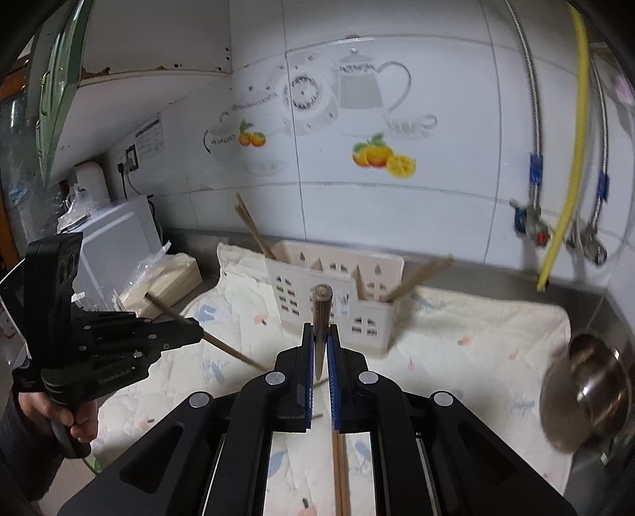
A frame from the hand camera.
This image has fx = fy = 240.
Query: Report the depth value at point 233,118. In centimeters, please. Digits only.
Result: 39.1
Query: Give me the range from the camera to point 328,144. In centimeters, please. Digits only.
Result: 35.7
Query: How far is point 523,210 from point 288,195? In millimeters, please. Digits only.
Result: 406
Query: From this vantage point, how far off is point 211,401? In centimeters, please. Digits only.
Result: 6.3
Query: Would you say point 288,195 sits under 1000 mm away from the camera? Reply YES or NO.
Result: YES
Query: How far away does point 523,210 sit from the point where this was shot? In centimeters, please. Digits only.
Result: 25.9
